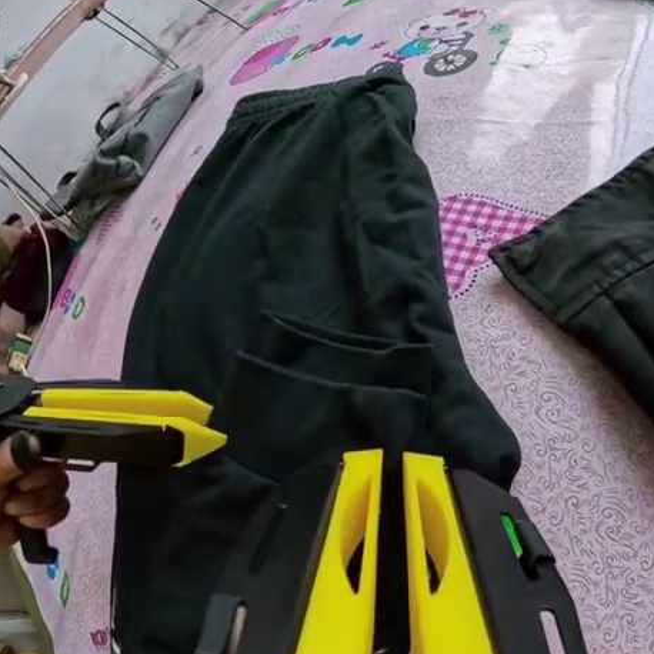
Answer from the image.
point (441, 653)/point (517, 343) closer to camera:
point (441, 653)
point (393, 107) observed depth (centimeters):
30.2
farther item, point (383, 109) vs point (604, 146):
point (383, 109)
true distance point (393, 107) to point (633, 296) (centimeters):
23.2
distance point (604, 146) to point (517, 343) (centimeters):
16.1
